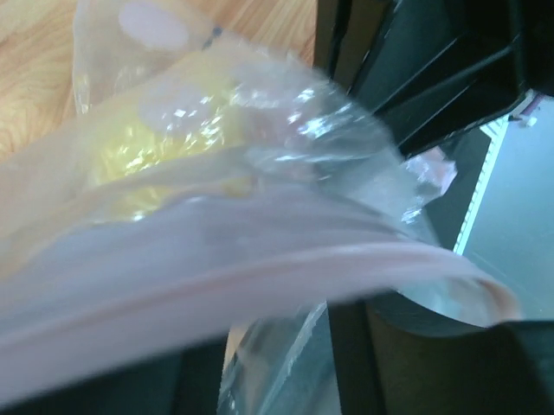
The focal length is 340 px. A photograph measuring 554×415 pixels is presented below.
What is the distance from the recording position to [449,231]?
0.930ft

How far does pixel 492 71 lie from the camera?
0.352 ft

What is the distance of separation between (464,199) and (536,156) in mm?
121

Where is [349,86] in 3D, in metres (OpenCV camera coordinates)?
(0.019, -0.036, 0.099)

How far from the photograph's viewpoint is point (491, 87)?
4.38 inches

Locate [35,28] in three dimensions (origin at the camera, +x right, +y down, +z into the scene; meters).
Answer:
(-0.134, -0.098, 0.182)

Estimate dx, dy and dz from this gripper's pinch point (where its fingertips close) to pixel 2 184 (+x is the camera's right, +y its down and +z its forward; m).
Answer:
(-0.139, -0.033, 0.018)

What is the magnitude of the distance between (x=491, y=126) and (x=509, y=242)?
11.1 cm

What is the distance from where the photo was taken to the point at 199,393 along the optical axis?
8.6 cm

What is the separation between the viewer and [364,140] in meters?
0.111

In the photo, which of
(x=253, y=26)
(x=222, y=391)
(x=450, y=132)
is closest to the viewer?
(x=450, y=132)

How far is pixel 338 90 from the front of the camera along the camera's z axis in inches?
4.07

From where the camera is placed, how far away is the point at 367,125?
0.109 m

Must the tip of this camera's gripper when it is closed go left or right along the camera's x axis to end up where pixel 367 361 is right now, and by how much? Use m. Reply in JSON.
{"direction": "right", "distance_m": 0.021}

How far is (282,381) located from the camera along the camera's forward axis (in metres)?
0.214

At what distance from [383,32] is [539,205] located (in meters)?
0.345

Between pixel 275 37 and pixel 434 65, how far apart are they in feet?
0.544

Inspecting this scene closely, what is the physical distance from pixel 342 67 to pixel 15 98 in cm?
17.5

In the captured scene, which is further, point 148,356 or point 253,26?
point 253,26

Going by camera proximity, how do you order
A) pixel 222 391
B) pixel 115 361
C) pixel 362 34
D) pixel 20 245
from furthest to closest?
pixel 222 391, pixel 20 245, pixel 362 34, pixel 115 361

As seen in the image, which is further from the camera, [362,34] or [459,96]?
[459,96]

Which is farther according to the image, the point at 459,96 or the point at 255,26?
the point at 255,26

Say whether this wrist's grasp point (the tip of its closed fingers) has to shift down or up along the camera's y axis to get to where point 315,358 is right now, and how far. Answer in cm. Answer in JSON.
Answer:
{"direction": "down", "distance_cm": 7.9}

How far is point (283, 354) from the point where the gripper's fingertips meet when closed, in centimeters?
9.5

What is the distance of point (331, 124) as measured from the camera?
0.347 feet

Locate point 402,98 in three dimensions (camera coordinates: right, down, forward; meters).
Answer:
(0.037, -0.035, 0.106)

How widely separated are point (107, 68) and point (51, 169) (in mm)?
66
